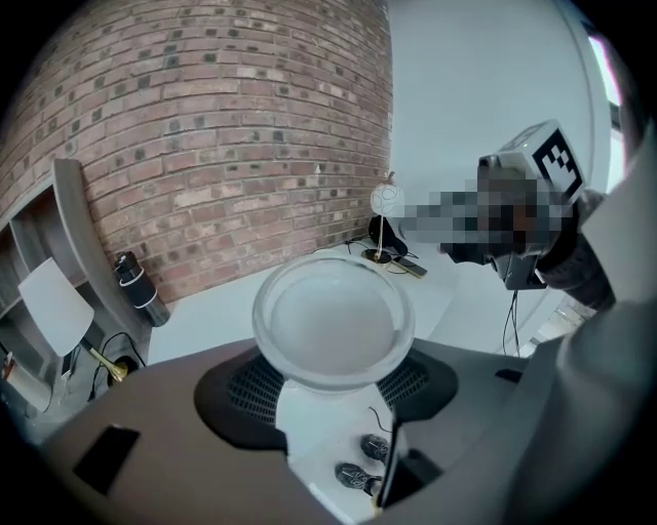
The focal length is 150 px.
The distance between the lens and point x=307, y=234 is 707 mm.
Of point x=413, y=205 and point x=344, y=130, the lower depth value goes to point x=344, y=130.
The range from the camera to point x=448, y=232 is 122 mm.
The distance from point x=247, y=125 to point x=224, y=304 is 603 mm.
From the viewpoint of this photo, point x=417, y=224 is 138 mm away.
